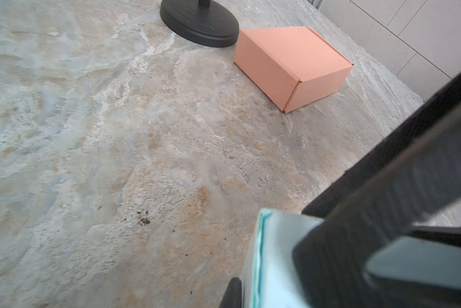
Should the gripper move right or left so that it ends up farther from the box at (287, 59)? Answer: left
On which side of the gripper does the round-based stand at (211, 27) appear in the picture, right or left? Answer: left
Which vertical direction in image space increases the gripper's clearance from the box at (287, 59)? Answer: down
